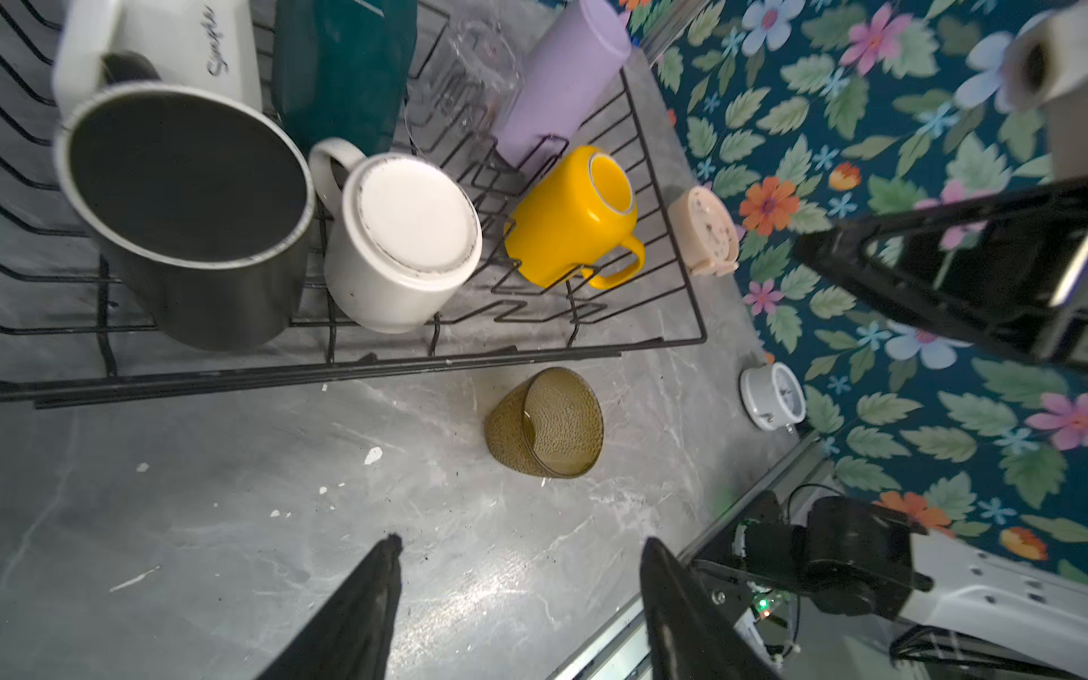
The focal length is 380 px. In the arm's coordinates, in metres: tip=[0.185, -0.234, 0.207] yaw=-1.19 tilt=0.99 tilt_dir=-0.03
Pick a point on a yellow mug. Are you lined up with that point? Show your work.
Yellow mug: pixel (576, 216)
Where the gripper would land if it went straight down: (357, 538)
Error right in the picture ≈ 0.101 m
Error up in the picture ≈ 0.206 m
Picture right, in the arm's axes = (cos(yaw), sin(yaw)) = (cos(-1.19), sin(-1.19)) = (0.372, -0.928)
Picture up, in the arm's axes = (-sin(yaw), cos(yaw)) = (0.928, 0.372)
Move = error right * picture right + error up * picture up = 0.101 * (0.372, -0.928) + 0.206 * (0.928, 0.372) = (0.229, -0.017) m
Target = tip + move = (0.185, -0.234) + (0.229, -0.017) = (0.414, -0.251) m
Distance to move = sqrt(0.229^2 + (-0.017)^2) = 0.230 m
Lined up (within 0.02 m)? 0.230 >= 0.02, so no
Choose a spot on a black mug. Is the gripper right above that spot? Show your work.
Black mug: pixel (187, 185)
Where the gripper would land if it went straight down: (357, 538)
Error right in the picture ≈ -0.106 m
Error up in the picture ≈ 0.123 m
Picture right, in the arm's axes = (cos(yaw), sin(yaw)) = (cos(-1.19), sin(-1.19)) = (0.372, -0.928)
Picture up, in the arm's axes = (-sin(yaw), cos(yaw)) = (0.928, 0.372)
Move = error right * picture right + error up * picture up = -0.106 * (0.372, -0.928) + 0.123 * (0.928, 0.372) = (0.075, 0.144) m
Target = tip + move = (0.185, -0.234) + (0.075, 0.144) = (0.260, -0.090) m
Distance to move = sqrt(0.075^2 + 0.144^2) = 0.162 m
Lined up (within 0.02 m)? 0.162 >= 0.02, so no
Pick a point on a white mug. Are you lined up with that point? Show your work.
White mug: pixel (406, 242)
Where the gripper would land if it went straight down: (357, 538)
Error right in the picture ≈ -0.018 m (measured in the arm's xy plane; from this camera angle, the point appears right of the landing spot)
Error up in the picture ≈ 0.141 m
Picture right, in the arm's axes = (cos(yaw), sin(yaw)) = (cos(-1.19), sin(-1.19)) = (0.372, -0.928)
Picture up, in the arm's axes = (-sin(yaw), cos(yaw)) = (0.928, 0.372)
Move = error right * picture right + error up * picture up = -0.018 * (0.372, -0.928) + 0.141 * (0.928, 0.372) = (0.124, 0.069) m
Target = tip + move = (0.185, -0.234) + (0.124, 0.069) = (0.309, -0.165) m
Distance to move = sqrt(0.124^2 + 0.069^2) = 0.142 m
Lined up (within 0.02 m)? 0.142 >= 0.02, so no
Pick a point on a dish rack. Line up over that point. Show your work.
Dish rack: pixel (85, 350)
Where the gripper would land if it went straight down: (357, 538)
Error right in the picture ≈ -0.156 m
Error up in the picture ≈ 0.090 m
Picture right, in the arm's axes = (cos(yaw), sin(yaw)) = (cos(-1.19), sin(-1.19)) = (0.372, -0.928)
Picture up, in the arm's axes = (-sin(yaw), cos(yaw)) = (0.928, 0.372)
Move = error right * picture right + error up * picture up = -0.156 * (0.372, -0.928) + 0.090 * (0.928, 0.372) = (0.025, 0.178) m
Target = tip + move = (0.185, -0.234) + (0.025, 0.178) = (0.210, -0.056) m
Distance to move = sqrt(0.025^2 + 0.178^2) = 0.180 m
Already lined up (within 0.02 m)? 0.180 >= 0.02, so no
